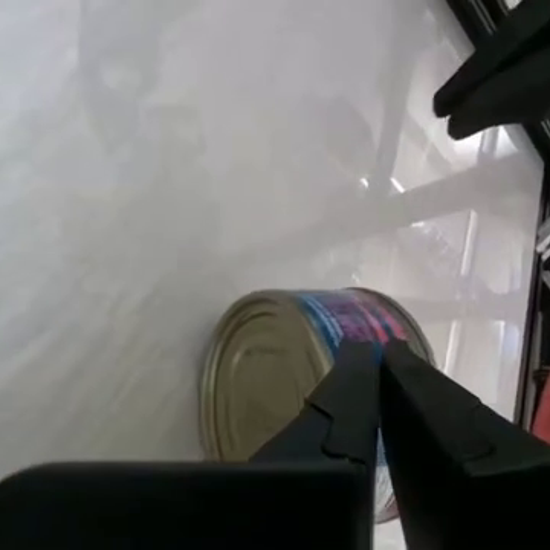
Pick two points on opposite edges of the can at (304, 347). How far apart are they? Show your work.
Real size ~ 8.1 cm
Edge pixels: (200, 400), (394, 302)
Apparent size = sqrt((394 - 200)**2 + (400 - 302)**2) = 217 px
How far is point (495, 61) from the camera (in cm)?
15.4
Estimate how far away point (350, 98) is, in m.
0.293
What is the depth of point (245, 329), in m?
0.173
